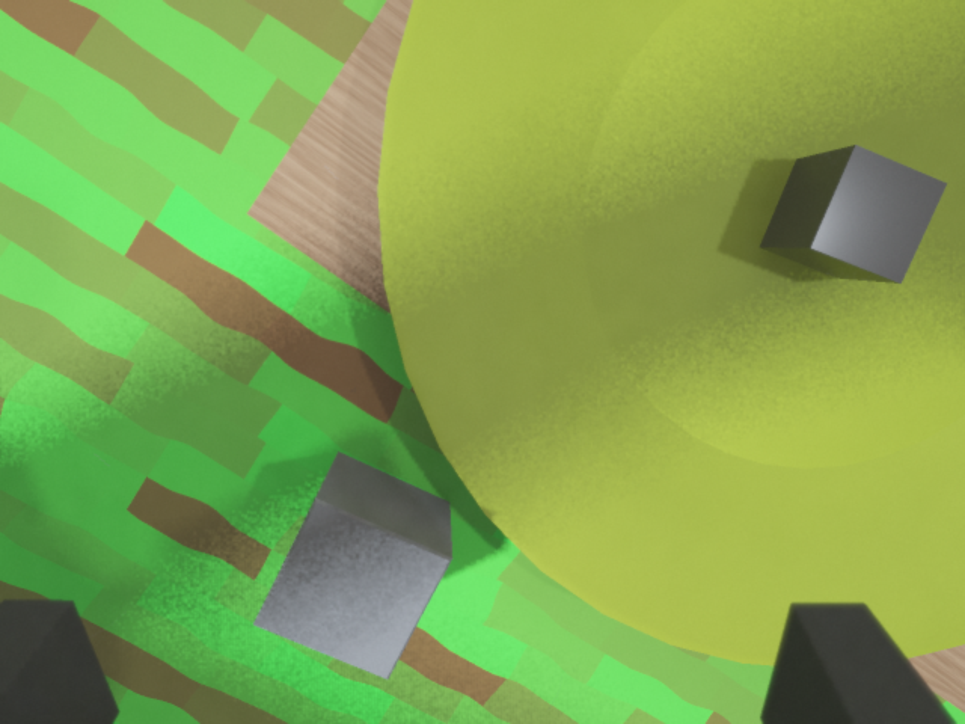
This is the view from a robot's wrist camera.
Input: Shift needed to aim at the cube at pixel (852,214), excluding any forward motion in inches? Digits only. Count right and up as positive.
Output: [4, 1]
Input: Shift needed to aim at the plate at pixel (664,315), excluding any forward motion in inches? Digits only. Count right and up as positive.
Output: [2, 0]
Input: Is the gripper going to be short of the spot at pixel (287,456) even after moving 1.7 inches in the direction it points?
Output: Yes.
